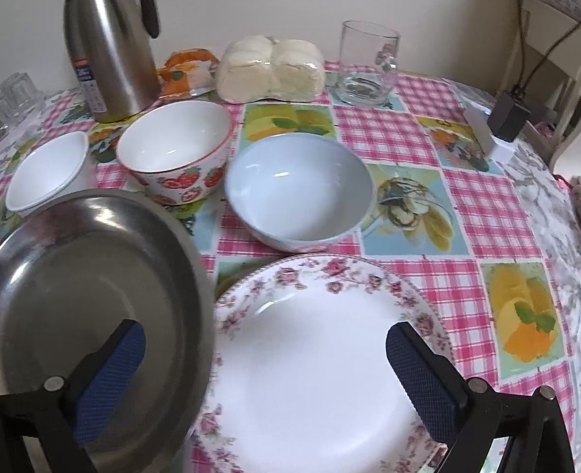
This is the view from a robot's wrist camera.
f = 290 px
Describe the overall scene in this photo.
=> A table with a pink checked, fruit-patterned covering holds a large grey metal bowl, several smaller bowls and a white plate with a floral rim. Behind them are a metal flask, some wrapped food and a clear mug. Dark gripper fingers with blue pads reach in from the bottom of the view.
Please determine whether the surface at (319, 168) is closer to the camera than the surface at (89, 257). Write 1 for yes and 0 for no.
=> 0
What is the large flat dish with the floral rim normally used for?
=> It is normally used for serving or eating food.
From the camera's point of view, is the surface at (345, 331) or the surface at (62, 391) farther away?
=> The surface at (345, 331)
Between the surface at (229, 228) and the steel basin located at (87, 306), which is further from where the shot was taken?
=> The surface at (229, 228)
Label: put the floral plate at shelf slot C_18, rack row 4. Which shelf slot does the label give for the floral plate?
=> The label gives shelf slot C_18 for the floral plate.
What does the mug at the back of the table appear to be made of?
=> Clear glass.
